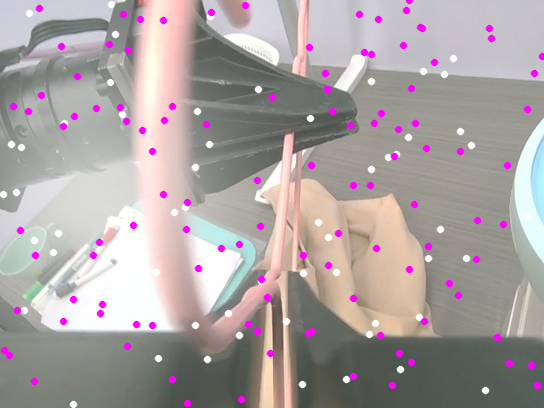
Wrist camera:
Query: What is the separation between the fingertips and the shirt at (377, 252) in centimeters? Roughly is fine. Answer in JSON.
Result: {"answer_cm": 32}
